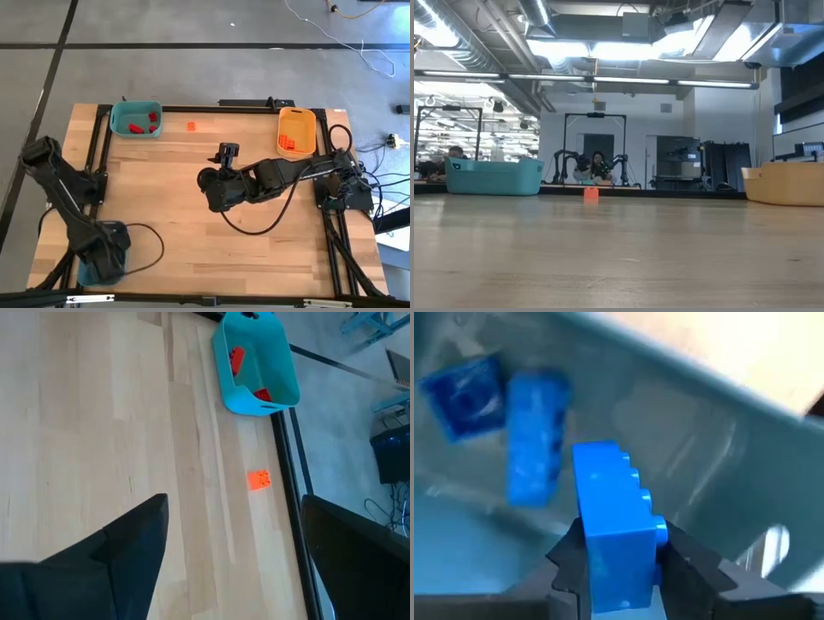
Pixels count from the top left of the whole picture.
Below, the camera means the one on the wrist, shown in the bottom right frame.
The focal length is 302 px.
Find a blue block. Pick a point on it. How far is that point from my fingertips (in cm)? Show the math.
Where the fingertips would meet: at (620, 534), depth: about 11.0 cm
Blue block: at (615, 535), depth: about 7.8 cm
Ahead = object depth - fingertip depth = 7.8 - 11.0 = -3.2 cm
Right of the fingertips: about -0.4 cm
Down from the fingertips: about -0.5 cm
Distance = sqrt(ahead^2 + right^2 + down^2) = sqrt((-3.2)^2 + (-0.4)^2 + (-0.5)^2) = 3.3 cm
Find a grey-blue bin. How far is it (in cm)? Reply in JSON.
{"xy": [738, 459], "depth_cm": 18.1}
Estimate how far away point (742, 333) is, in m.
0.157
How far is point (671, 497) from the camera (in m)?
0.206
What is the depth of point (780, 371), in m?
0.171
